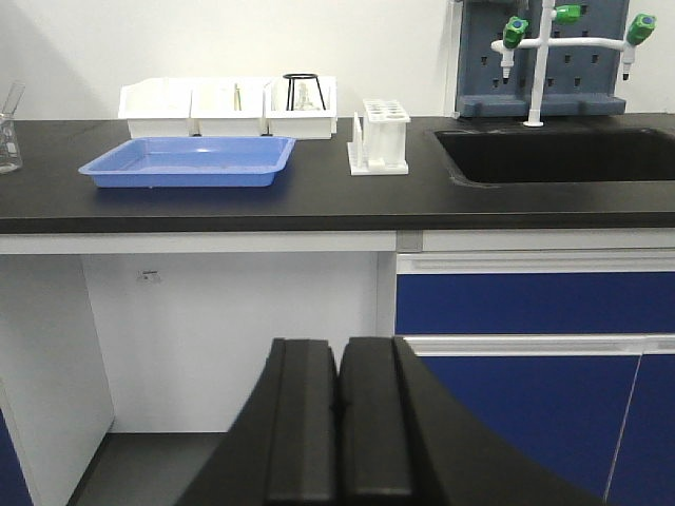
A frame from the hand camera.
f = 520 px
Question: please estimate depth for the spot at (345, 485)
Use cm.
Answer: 7.5 cm

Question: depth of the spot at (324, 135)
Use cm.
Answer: 116.9 cm

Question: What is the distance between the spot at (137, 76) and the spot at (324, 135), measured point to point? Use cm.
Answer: 58.0 cm

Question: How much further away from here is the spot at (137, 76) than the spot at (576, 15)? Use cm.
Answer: 23.6 cm

